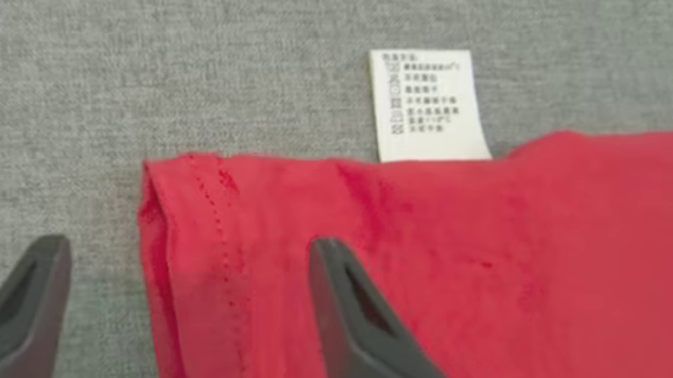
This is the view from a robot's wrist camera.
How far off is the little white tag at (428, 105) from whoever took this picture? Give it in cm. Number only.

15.9

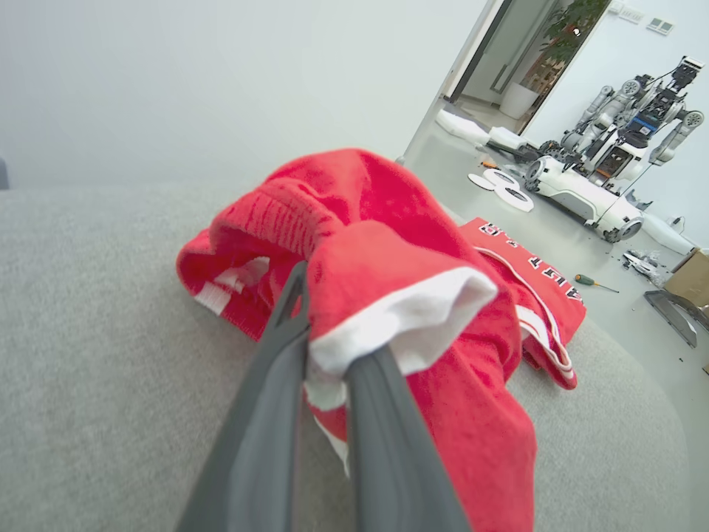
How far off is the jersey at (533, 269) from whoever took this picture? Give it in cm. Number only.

41.5

